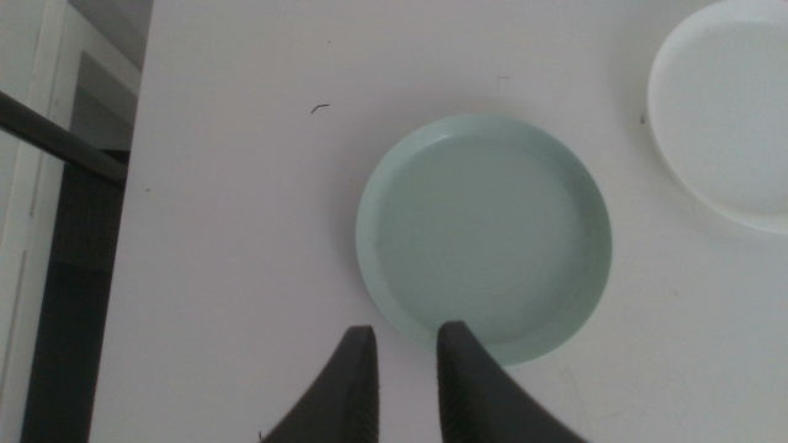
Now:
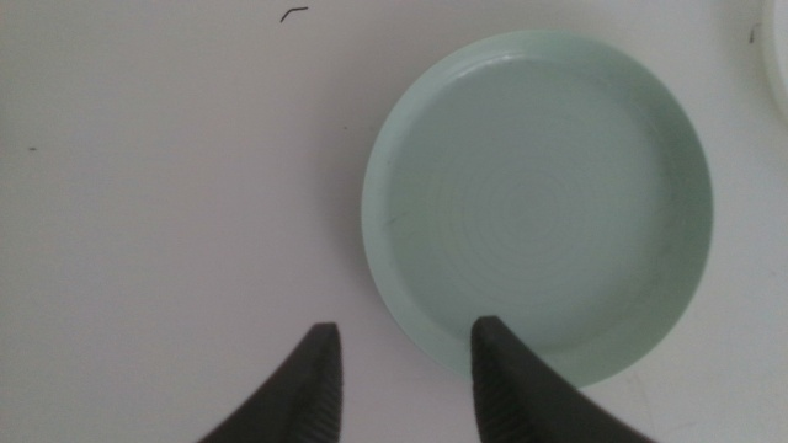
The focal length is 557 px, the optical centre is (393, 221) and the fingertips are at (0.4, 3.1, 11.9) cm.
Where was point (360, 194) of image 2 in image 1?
[358, 225]
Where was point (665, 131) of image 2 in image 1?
[576, 183]
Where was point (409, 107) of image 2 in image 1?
[391, 164]
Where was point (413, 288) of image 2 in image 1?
[394, 290]
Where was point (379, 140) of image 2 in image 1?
[369, 185]
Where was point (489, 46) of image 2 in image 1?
[446, 124]
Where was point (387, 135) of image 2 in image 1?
[375, 182]
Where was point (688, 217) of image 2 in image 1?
[597, 244]
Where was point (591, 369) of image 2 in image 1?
[525, 353]
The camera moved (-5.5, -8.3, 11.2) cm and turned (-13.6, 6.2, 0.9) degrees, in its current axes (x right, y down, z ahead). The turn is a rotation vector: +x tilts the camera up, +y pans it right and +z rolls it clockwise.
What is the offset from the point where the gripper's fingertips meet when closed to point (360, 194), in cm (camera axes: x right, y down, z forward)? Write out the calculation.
In image 1: (358, 225)
Lens distortion: small
Without the rotation = (358, 225) rotated by (13.6, -6.2, -0.9) degrees = (294, 91)
Disparity in y = 91 - 194 = -103 px
Pixels from centre = 91 - 221 = -130 px
Depth = (focal length * move down - pixels from centre * move ahead) / disparity = (557 * (-8.3) - (-130) * 11.2) / (-103) = (-4623.1 - (-1456)) / (-103) = -3167.1 / (-103) = 30.7 cm
Right of the camera = (x - centre x) * depth / focal length = (360 - 393) * 30.7 / 557 = -1.8 cm
Down from the camera = (y - centre y) * depth / focal length = (194 - 221) * 30.7 / 557 = -1.5 cm
From the fingertips = (right, down, depth) - fingertips = (-1.8, -1.5, 30.7) - (0.4, 3.1, 11.9) = (-2.2, -4.6, 18.8) cm
Is that point where the fingertips would close? no
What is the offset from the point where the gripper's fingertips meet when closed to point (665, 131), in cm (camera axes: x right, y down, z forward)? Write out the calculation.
In image 1: (576, 183)
Lens distortion: small
Without the rotation = (576, 183) rotated by (13.6, -6.2, -0.9) degrees = (516, 46)
Disparity in x = 516 - 665 = -149 px
Pixels from centre = 516 - 393 = 123 px
Depth = (focal length * move right - pixels from centre * move ahead) / disparity = (557 * (-5.5) - 123 * 11.2) / (-149) = (-3063.5 - 1377.6) / (-149) = -4441.1 / (-149) = 29.8 cm
Right of the camera = (x - centre x) * depth / focal length = (665 - 393) * 29.8 / 557 = 14.6 cm
Down from the camera = (y - centre y) * depth / focal length = (131 - 221) * 29.8 / 557 = -4.8 cm
From the fingertips = (right, down, depth) - fingertips = (14.6, -4.8, 29.8) - (0.4, 3.1, 11.9) = (14.2, -7.9, 17.9) cm
Is that point where the fingertips would close? no
